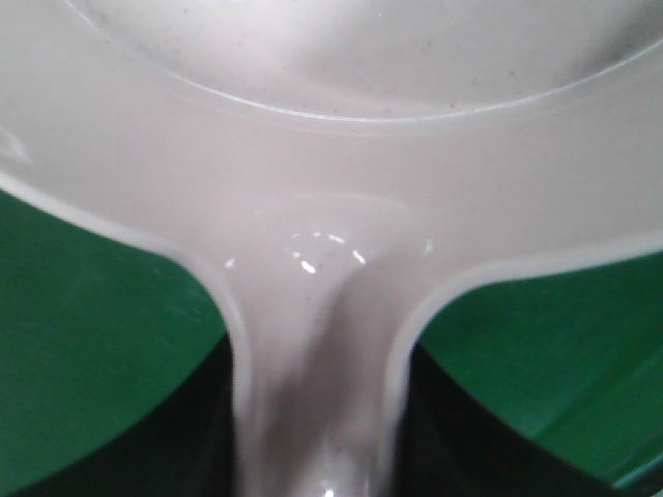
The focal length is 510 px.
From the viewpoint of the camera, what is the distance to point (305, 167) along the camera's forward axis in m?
0.122

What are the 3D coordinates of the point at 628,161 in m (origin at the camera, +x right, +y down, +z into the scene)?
(0.063, -0.013, 0.103)

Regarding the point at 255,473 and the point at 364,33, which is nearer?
the point at 255,473

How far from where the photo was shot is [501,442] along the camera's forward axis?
7.0 centimetres

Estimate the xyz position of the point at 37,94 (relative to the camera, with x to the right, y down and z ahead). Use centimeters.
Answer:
(-5.8, -2.8, 10.9)

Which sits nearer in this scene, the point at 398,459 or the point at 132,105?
the point at 398,459

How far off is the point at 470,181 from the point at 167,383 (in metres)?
0.165

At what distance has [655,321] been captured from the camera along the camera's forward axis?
171 mm

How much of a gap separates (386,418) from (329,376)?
0.014 meters

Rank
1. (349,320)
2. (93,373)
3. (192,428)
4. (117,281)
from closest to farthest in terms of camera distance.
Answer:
1. (192,428)
2. (349,320)
3. (117,281)
4. (93,373)

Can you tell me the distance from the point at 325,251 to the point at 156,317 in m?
0.120

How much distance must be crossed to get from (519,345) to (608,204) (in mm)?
94

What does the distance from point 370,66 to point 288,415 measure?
79 millimetres

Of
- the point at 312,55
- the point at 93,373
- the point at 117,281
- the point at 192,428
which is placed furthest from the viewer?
the point at 93,373

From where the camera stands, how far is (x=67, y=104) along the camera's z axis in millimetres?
111

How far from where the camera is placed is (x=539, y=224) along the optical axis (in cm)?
10.7

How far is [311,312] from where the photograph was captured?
102 mm

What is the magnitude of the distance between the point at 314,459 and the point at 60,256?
0.482 feet

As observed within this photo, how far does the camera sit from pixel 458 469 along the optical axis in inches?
2.46

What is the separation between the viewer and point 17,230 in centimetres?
19.6

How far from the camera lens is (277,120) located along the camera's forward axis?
0.137m

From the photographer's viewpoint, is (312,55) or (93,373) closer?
(312,55)

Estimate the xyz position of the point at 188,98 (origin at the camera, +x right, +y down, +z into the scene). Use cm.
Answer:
(-3.3, -3.3, 13.4)
